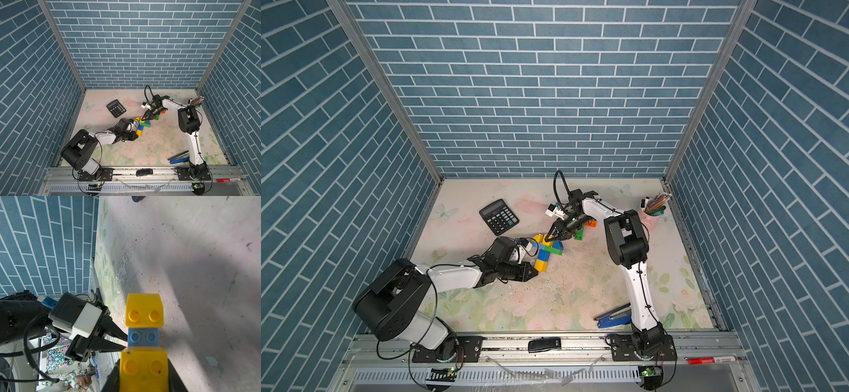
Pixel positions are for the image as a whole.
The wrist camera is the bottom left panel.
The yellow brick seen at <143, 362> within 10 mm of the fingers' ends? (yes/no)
no
